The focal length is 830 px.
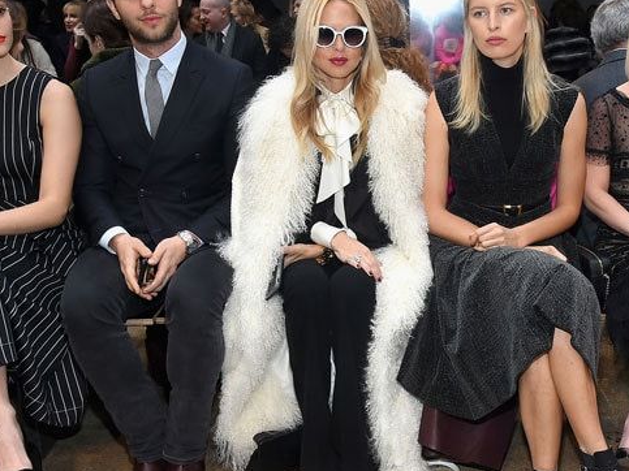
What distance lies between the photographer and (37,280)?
2873 mm

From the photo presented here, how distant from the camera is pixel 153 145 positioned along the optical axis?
9.62 ft

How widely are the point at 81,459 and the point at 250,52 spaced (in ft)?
11.4

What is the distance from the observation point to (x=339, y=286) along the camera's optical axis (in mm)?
2579

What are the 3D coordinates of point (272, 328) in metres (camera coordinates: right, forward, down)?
(-0.13, 2.71, 0.30)

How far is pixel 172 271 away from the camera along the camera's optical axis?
2.81 m

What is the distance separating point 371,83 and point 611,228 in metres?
1.02

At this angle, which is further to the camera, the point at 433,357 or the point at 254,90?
the point at 254,90

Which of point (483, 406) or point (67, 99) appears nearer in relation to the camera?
point (483, 406)

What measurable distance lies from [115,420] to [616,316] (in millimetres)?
1663

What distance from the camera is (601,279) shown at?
2.74 meters

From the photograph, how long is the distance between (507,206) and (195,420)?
4.08 feet

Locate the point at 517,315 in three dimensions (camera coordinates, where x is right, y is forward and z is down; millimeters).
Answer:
(591, 2371, 234)

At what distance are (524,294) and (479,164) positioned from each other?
1.91ft

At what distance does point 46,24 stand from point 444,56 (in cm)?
396

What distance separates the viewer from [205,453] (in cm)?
277

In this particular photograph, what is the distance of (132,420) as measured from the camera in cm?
274

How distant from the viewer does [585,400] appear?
91.4 inches

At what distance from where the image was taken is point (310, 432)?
260 cm

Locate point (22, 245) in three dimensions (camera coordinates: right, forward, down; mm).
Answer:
(-962, 2898, 33)

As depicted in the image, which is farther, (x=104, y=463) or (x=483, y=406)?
(x=104, y=463)
